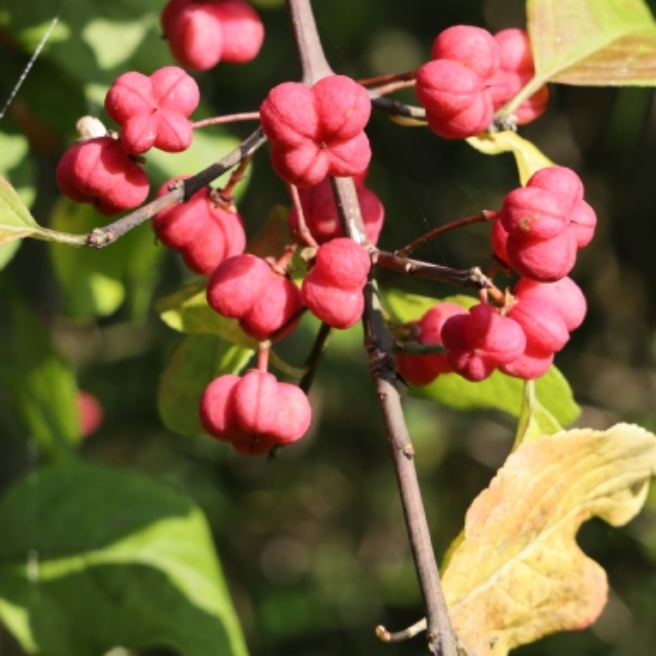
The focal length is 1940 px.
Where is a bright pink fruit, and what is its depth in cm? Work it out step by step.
Pixel: (318, 130)
Endpoints: (272, 146), (369, 111)
Span in pixels = √((369 - 272)² + (146 - 111)²) = 103 px
Physical span ≈ 1.3 cm
Distance from the camera = focal length · physical span / span in pixels = 1940 · 1.3 / 103 = 24.5 cm
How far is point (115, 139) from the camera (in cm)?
25.9
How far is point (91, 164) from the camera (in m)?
0.256
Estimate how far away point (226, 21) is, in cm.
29.9
